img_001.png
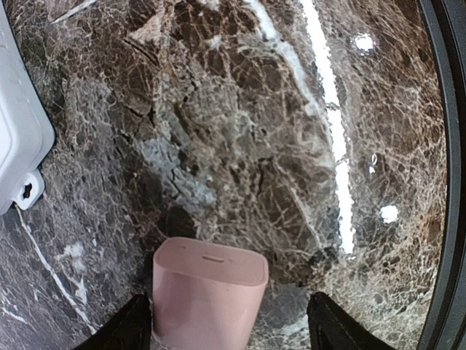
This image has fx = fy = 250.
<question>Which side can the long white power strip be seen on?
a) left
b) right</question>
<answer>a</answer>
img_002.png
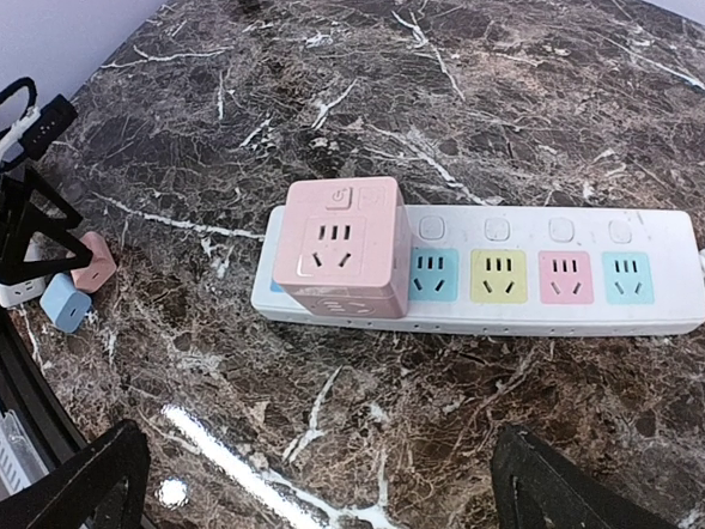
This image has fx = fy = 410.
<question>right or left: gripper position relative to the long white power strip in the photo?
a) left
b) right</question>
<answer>a</answer>
